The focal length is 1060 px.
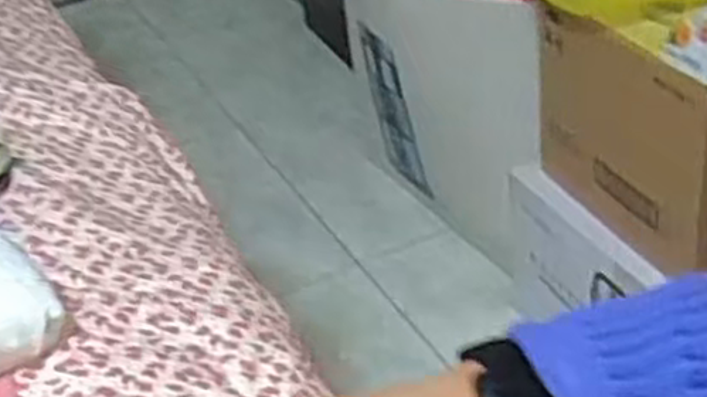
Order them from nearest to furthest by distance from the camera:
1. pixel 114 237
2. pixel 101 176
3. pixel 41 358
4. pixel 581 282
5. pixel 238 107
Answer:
1. pixel 41 358
2. pixel 114 237
3. pixel 101 176
4. pixel 581 282
5. pixel 238 107

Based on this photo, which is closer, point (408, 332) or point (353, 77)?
point (408, 332)

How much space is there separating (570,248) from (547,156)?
0.115 m

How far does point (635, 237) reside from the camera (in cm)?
113.0

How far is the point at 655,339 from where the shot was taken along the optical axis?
36.7 cm

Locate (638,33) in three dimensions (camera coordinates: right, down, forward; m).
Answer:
(0.288, -0.167, 1.054)

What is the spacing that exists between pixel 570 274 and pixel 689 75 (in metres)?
0.362

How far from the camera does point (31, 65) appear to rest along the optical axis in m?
1.078

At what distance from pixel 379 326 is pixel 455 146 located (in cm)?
27.0

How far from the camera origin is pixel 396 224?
1.634 meters

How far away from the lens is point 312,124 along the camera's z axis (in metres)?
1.854

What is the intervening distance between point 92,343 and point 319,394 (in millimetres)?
152

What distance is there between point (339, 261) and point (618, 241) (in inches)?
20.67

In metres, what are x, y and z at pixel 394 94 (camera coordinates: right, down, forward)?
(0.058, -0.145, 1.473)

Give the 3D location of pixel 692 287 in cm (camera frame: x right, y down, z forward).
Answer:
(12.7, 3.3, 38.7)

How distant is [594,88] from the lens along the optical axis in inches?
45.26

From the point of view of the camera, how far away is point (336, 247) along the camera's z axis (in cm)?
159.5

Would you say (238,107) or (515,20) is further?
(238,107)

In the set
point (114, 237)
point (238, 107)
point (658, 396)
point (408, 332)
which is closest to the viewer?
point (658, 396)

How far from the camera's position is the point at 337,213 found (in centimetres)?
166.2

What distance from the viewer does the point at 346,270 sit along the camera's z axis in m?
1.560

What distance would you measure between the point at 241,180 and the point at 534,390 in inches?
54.36

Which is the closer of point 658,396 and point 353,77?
point 658,396
